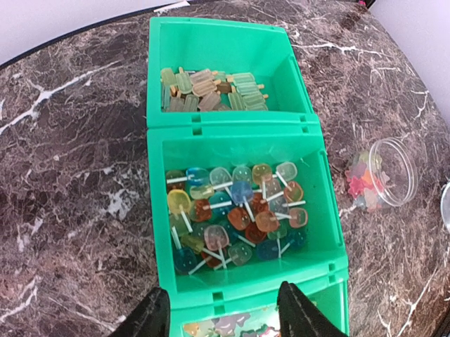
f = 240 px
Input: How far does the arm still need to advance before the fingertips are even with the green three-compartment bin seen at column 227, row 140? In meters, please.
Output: 0.109
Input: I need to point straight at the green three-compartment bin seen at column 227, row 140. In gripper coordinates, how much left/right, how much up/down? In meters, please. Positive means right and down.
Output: 0.003, -0.035
